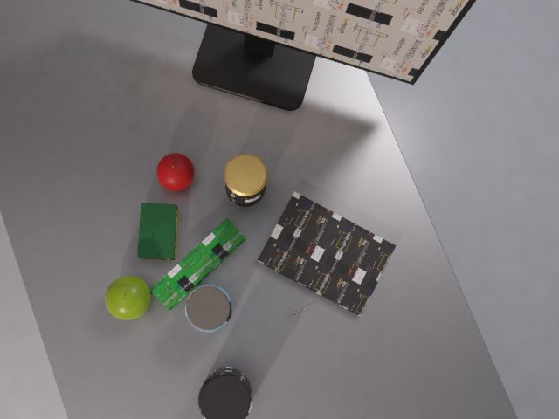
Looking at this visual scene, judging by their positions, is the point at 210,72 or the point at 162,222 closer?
the point at 162,222

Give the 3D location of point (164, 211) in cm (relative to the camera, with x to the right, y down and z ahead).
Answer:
(-20.6, 0.4, 107.2)

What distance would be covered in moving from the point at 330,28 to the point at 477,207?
1.030 meters

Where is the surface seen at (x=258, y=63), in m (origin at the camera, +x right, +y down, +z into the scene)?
(-0.041, -0.281, 1.150)

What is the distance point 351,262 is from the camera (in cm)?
109.1

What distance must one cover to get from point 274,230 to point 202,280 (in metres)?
0.159

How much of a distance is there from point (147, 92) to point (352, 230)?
467mm

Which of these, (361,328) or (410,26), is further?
(361,328)

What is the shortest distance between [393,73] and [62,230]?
65.5 centimetres

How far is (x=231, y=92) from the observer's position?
44.81 inches

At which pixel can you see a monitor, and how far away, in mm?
(314, 30), 984 mm

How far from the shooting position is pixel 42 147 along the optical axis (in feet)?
3.627

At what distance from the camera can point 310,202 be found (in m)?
1.106

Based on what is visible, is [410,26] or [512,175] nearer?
[410,26]

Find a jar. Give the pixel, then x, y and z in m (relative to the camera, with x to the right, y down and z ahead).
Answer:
[225,395], at (-0.085, 0.296, 0.949)

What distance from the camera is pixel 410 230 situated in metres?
1.121

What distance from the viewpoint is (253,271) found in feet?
3.575

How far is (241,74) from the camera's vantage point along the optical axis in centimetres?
114.4

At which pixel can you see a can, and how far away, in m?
(245, 180), 1.006 m

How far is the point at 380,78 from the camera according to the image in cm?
185.9
